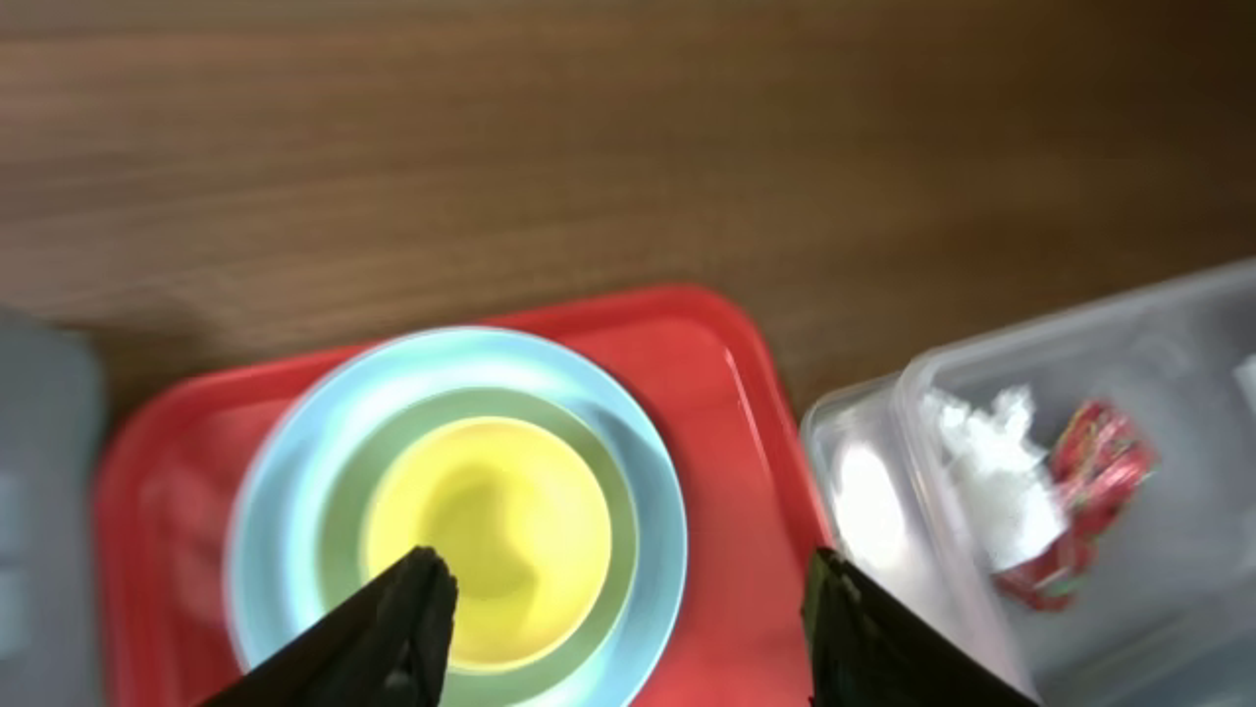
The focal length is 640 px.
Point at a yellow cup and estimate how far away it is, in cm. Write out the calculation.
Position in the image: (485, 497)
Endpoints: (410, 446), (576, 627)
Apparent size = sqrt((576 - 410)^2 + (627 - 446)^2) = 246 px
True size: about 10.4 cm
Depth = focal length * true size / apparent size = 640 * 10.4 / 246 = 27.1 cm
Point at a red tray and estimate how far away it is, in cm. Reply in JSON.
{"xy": [670, 336], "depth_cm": 33.6}
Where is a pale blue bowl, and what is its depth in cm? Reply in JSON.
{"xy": [438, 362], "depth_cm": 28.4}
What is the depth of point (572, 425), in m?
0.290
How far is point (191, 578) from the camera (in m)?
0.254
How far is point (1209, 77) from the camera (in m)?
0.516
